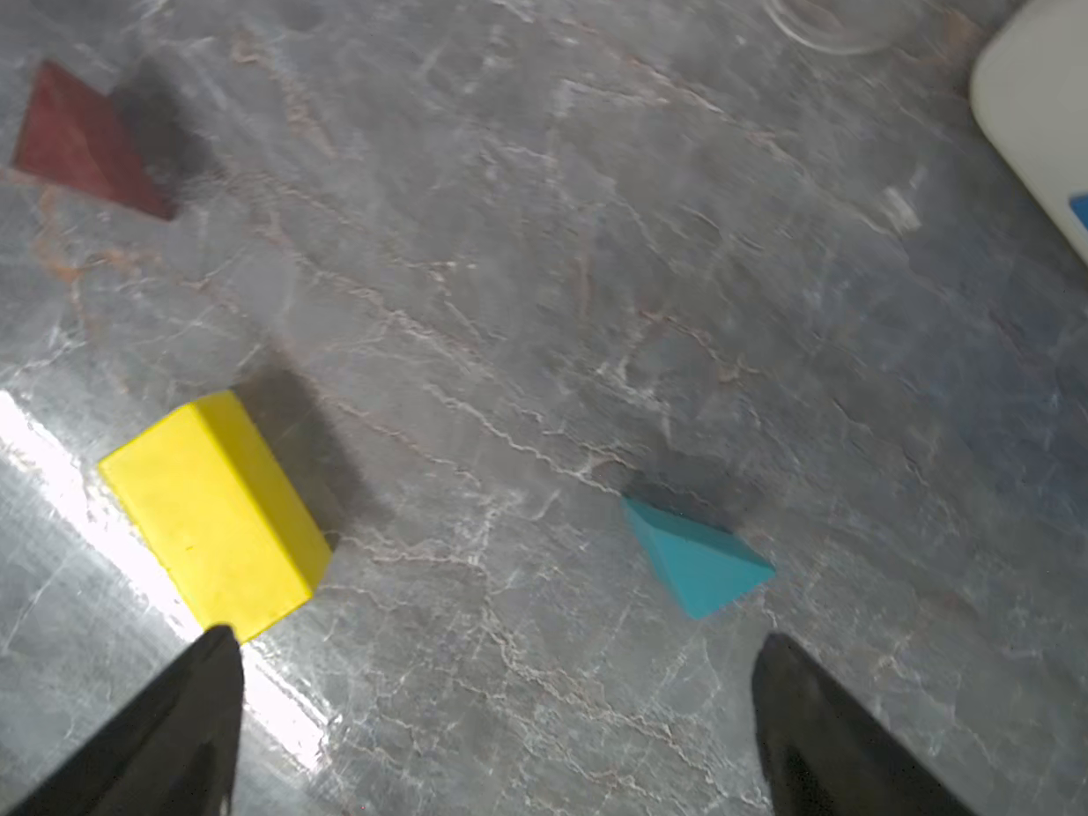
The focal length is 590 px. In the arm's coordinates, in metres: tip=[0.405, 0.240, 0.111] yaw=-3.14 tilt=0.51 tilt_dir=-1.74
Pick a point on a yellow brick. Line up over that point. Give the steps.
Yellow brick: at (218, 512)
Where the gripper would land: (461, 511)
Gap right in the picture ≈ -0.066 m
Gap up in the picture ≈ 0.007 m
Picture right, in the arm's axes = (cos(yaw), sin(yaw)) = (cos(-3.14), sin(-3.14)) = (-1.000, -0.002)
Picture up, in the arm's axes = (-sin(yaw), cos(yaw)) = (0.002, -1.000)
Move = gap right × picture right + gap up × picture up = -0.066 × (-1.000, -0.002) + 0.007 × (0.002, -1.000) = (0.066, -0.007) m
Target = tip + move = (0.405, 0.240) + (0.066, -0.007) = (0.471, 0.233) m
Length of the move = √(0.066² + (-0.007)²) = 0.066 m
Lined up before moving (within 0.02 m)? 0.066 ≥ 0.02, so no
